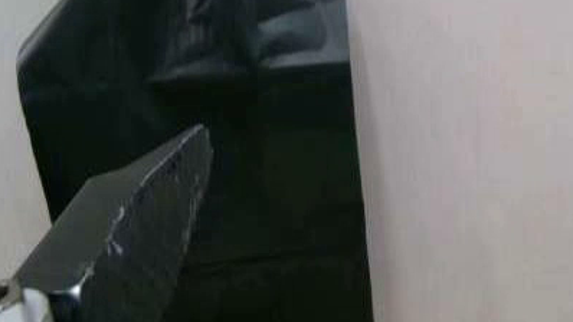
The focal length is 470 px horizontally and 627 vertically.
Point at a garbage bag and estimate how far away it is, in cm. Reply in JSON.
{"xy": [203, 17], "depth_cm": 42.5}
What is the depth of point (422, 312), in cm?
53.4
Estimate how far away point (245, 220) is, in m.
0.470
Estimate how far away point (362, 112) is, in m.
0.486
